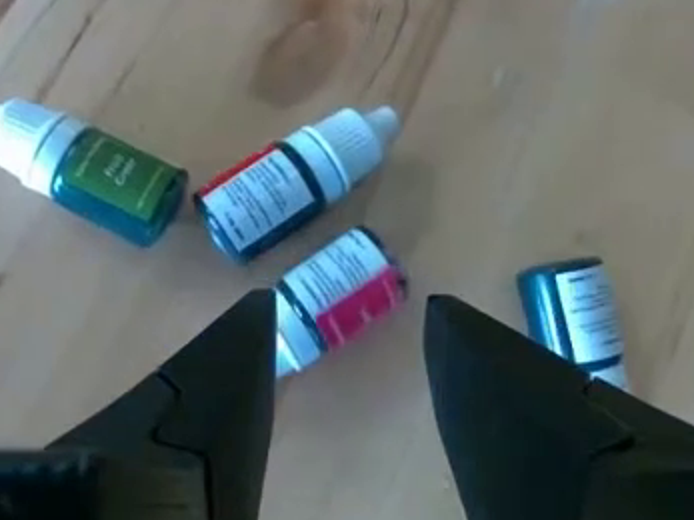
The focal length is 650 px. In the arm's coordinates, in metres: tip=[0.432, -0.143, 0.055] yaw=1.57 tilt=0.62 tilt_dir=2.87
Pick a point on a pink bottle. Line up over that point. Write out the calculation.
Pink bottle: pixel (333, 293)
Where the gripper would land: (332, 333)
Gap right in the image ≈ -0.001 m
Gap up in the image ≈ 0.008 m
Image right, in the arm's axes = (cos(yaw), sin(yaw)) = (cos(1.57), sin(1.57)) = (0.001, 1.000)
Image up, in the arm's axes = (-sin(yaw), cos(yaw)) = (-1.000, 0.001)
Move = gap right × image right + gap up × image up = -0.001 × (0.001, 1.000) + 0.008 × (-1.000, 0.001) = (-0.008, -0.001) m
Target = tip + move = (0.432, -0.143) + (-0.008, -0.001) = (0.424, -0.144) m
Length of the move = √((-0.008)² + (-0.001)²) = 0.008 m
Lined up already (within 0.02 m)? 0.008 < 0.02, so yes
